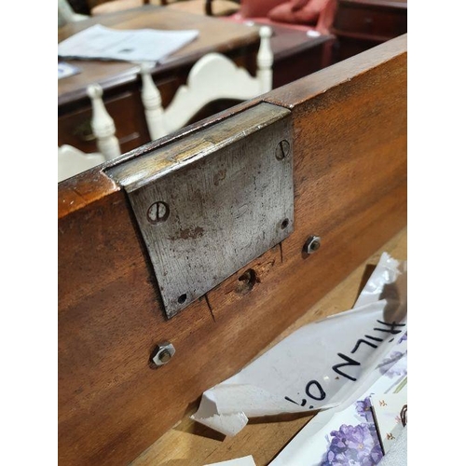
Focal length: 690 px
| Euclidean the white chair near <205, 88>–the wooden table near <129, 77> (cm) | 25 |
| the wooden table near <129, 77> camera range (cm) | 205 |
